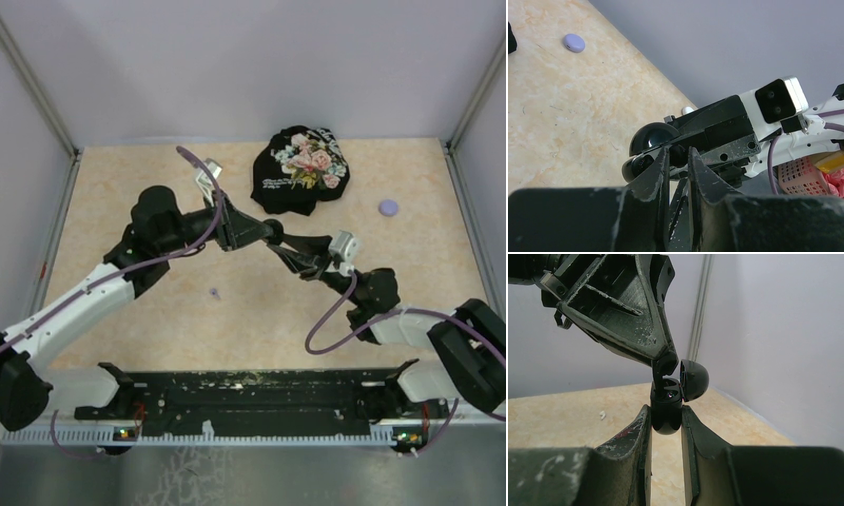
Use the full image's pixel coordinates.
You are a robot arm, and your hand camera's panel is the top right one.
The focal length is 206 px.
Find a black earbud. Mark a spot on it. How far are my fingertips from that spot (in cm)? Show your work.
Where the fingertips would meet: pixel (679, 152), depth ≈ 14.9 cm
Black earbud: pixel (677, 156), depth ≈ 15.0 cm
Forward = object depth − fingertip depth = 15.0 − 14.9 = 0.1 cm
Right of the fingertips ≈ -0.2 cm
Down from the fingertips ≈ 0.3 cm
Distance = √(forward² + right² + down²) = √(0.1² + (-0.2)² + 0.3²) = 0.4 cm
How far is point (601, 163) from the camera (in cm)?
42.7
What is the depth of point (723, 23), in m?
0.614
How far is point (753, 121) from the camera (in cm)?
23.1
